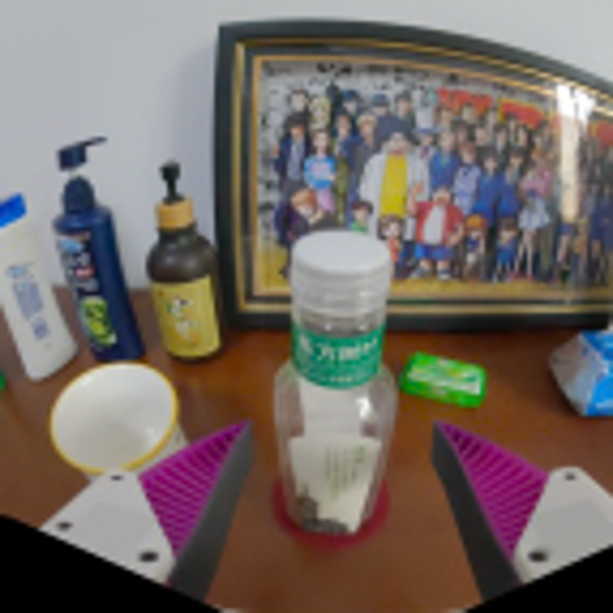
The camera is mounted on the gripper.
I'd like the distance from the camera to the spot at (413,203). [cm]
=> Estimated at 38.1 cm.
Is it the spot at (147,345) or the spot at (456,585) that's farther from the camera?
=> Probably the spot at (147,345).
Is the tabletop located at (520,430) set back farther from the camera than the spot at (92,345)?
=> no
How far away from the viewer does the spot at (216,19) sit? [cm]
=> Maybe 33.6 cm.
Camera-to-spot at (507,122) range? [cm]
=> I'd estimate 33.9 cm.
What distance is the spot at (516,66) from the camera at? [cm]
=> The spot at (516,66) sits about 30.1 cm away.
